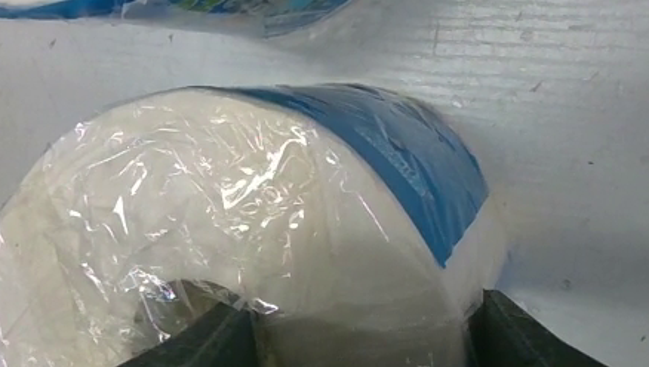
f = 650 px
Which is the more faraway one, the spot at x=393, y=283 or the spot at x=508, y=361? The spot at x=393, y=283.
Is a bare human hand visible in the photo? No, there isn't one.
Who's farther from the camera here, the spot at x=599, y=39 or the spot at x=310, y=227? The spot at x=599, y=39.
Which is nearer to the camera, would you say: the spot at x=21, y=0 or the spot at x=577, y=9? The spot at x=21, y=0.
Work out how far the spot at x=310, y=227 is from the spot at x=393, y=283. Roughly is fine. 2 centimeters.
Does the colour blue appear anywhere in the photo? Yes, it does.
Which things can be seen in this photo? A cream-white roll in clear plastic with a blue band, part of another blue-edged package, black gripper fingers and a pale surface.
